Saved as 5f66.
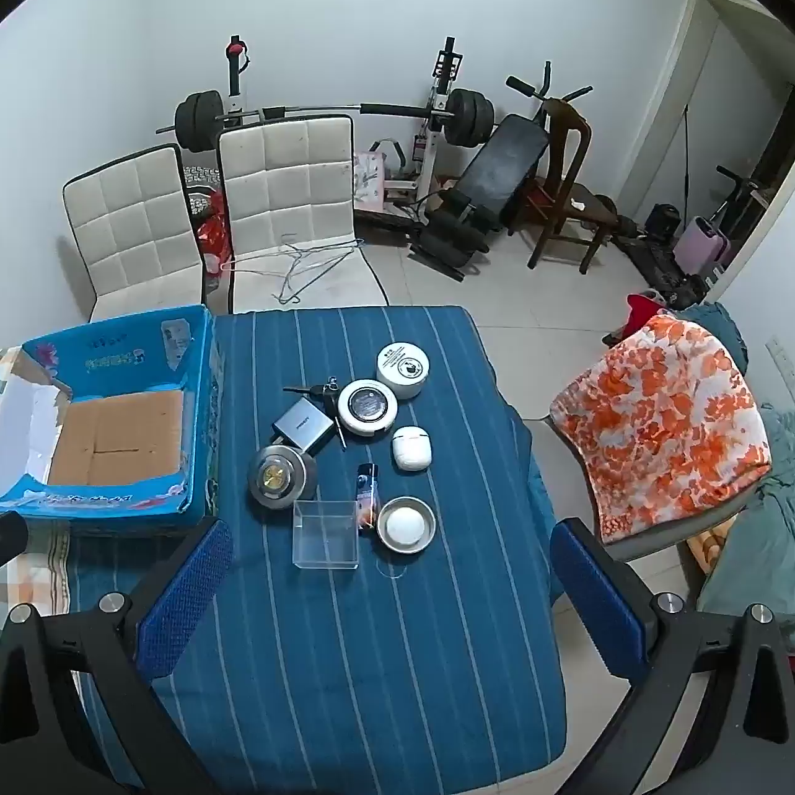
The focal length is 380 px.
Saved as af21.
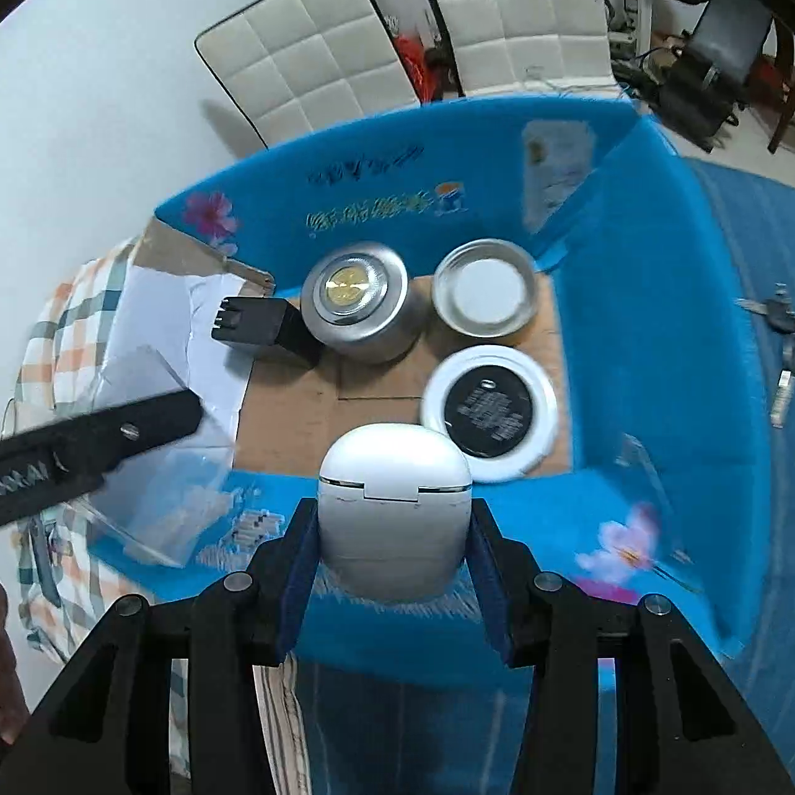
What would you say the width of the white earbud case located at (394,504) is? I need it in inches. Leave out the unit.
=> 1.7
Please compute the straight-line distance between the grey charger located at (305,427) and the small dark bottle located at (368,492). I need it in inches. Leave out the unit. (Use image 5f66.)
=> 4.1
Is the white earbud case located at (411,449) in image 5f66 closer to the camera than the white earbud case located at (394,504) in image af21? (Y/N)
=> N
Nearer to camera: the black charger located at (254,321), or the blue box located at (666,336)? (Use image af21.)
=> blue box
